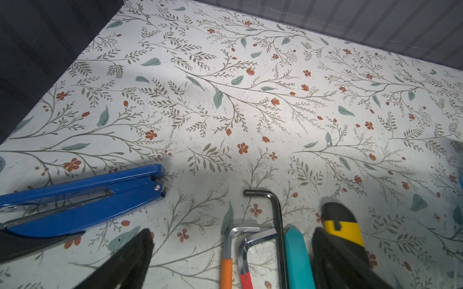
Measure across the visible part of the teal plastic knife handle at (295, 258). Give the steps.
Real size ≈ 2.5 cm
Edges: (286, 261), (308, 256)
Apparent size = √((308 - 286)² + (261 - 256)²) = 23 px
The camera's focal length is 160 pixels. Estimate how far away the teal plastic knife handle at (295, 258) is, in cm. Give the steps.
Depth = focal length · real size / apparent size = 160 · 2.5 / 23 = 17.4 cm
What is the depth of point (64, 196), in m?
0.165
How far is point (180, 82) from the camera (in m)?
0.271
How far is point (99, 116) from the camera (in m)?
0.225
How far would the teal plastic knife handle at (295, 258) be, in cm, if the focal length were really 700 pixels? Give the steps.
Depth = focal length · real size / apparent size = 700 · 2.5 / 23 = 76.1 cm
